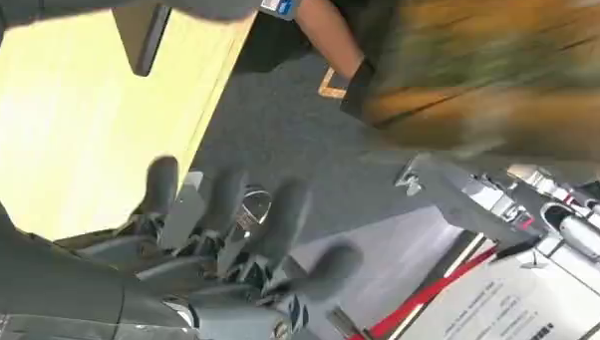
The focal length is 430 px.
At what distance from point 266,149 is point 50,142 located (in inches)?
65.02

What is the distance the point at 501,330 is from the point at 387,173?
4.485 meters

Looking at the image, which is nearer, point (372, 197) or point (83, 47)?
point (83, 47)

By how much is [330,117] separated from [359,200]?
114.2 cm

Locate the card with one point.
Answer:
(495,43)

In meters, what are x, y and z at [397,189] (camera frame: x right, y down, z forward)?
(0.815, 0.173, 3.754)

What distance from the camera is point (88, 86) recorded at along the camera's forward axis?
16.45 inches

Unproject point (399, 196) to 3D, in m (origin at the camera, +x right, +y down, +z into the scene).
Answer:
(0.864, 0.242, 3.900)

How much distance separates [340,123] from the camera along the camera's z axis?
2429 mm

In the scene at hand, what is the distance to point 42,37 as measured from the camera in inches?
14.21

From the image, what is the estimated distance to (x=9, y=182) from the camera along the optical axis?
1.356ft

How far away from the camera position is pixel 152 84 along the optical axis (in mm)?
472

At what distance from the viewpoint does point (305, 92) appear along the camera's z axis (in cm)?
203.2

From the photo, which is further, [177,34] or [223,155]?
[223,155]

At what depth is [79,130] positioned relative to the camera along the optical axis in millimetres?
438

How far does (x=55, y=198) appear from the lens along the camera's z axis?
18.24 inches

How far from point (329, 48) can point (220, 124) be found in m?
1.087

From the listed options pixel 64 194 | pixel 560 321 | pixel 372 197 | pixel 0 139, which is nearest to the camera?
pixel 0 139
